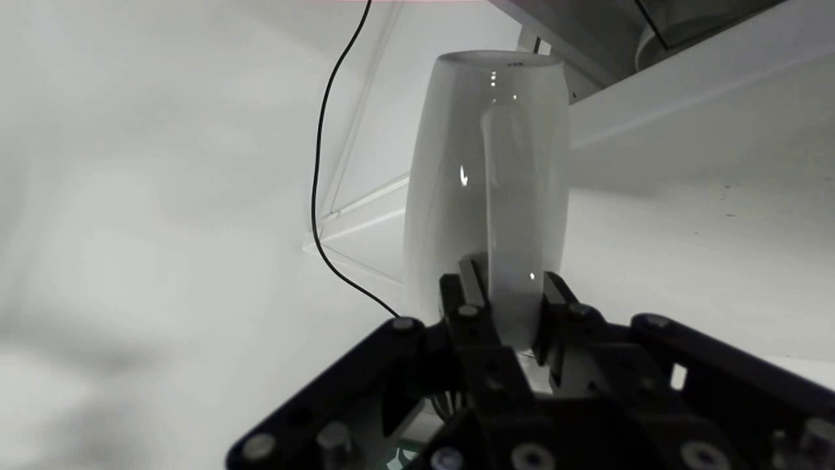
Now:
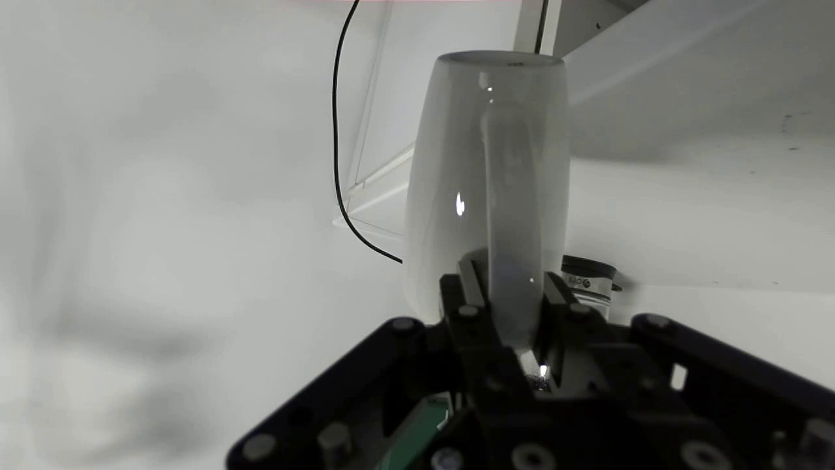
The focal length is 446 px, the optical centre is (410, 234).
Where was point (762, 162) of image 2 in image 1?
[704, 223]
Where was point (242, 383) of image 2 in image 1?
[190, 405]
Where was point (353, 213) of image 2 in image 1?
[327, 240]
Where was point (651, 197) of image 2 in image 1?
[609, 247]
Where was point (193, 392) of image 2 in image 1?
[136, 411]
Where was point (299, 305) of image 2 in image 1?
[260, 328]
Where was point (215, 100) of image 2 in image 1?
[201, 117]
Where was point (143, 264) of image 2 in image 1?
[103, 271]
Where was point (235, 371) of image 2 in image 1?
[184, 392]
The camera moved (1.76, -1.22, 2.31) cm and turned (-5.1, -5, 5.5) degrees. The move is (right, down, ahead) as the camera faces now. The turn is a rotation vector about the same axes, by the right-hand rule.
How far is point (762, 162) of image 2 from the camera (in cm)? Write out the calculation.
Match in image 1: (704, 223)
Lens distortion: small
With the camera's turn undone = (704, 223) rotated by (5.1, 5, -5.5) degrees = (762, 149)
Shift in y = 149 - 162 = -13 px
Pixels from centre = 149 - 234 = -85 px
Depth = (focal length * move down - pixels from centre * move ahead) / shift = (446 * (-1.22) - (-85) * 2.31) / (-13) = (-544.12 - (-196.35)) / (-13) = -347.77 / (-13) = 26.8 cm
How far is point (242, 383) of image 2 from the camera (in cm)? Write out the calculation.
Match in image 1: (190, 405)
Lens distortion: small
With the camera's turn undone = (190, 405) rotated by (5.1, 5, -5.5) degrees = (256, 373)
Shift in x = 256 - 242 = 14 px
Pixels from centre = 256 - 410 = -154 px
Depth = (focal length * move right - pixels from centre * move ahead) / shift = (446 * 1.76 - (-154) * 2.31) / 14 = (784.96 - (-355.74)) / 14 = 1140.7 / 14 = 81.5 cm
